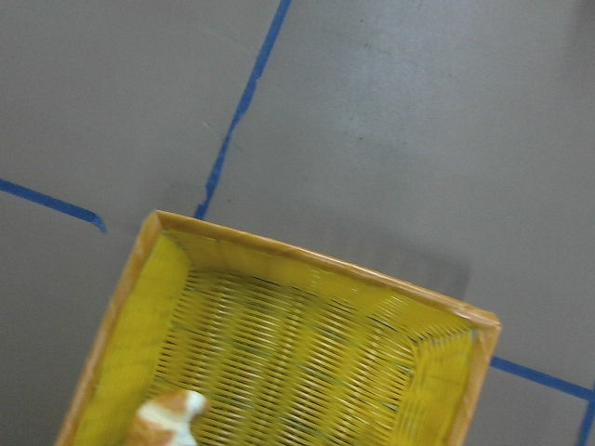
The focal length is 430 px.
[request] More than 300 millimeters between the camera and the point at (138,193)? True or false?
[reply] true
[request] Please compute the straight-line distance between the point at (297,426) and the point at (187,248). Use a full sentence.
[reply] distance from the point at (297,426) to the point at (187,248) is roughly 182 millimeters
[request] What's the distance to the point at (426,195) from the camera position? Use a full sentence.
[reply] The camera sees the point at (426,195) at a depth of 405 millimeters.
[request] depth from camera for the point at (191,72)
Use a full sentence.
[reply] From where the picture was taken, the point at (191,72) is about 410 millimeters away.
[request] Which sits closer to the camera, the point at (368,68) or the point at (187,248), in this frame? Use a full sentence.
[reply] Comparing how far the point at (368,68) and the point at (187,248) are from the camera, the nearer is the point at (187,248).
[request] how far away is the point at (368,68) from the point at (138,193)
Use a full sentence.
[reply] The Euclidean distance from the point at (138,193) to the point at (368,68) measures 249 millimeters.
